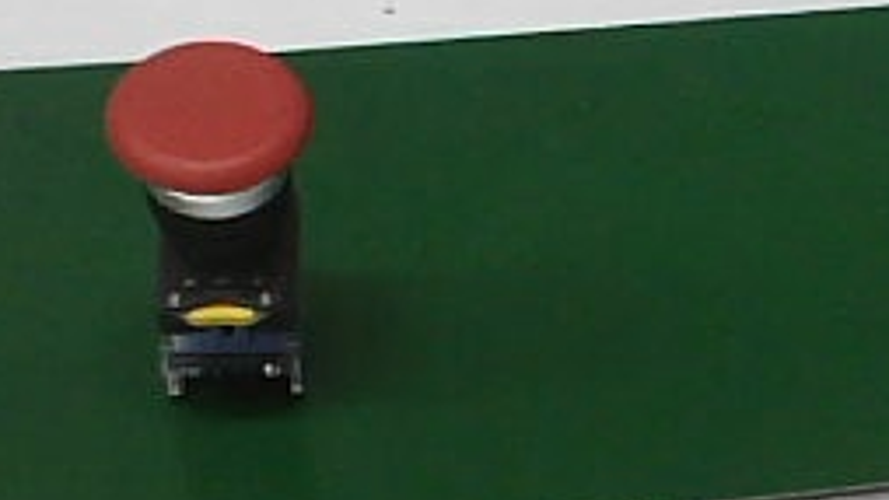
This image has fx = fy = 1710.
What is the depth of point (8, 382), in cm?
37.3
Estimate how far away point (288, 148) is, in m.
0.317
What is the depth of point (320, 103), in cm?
42.9
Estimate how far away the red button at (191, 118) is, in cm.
31.2
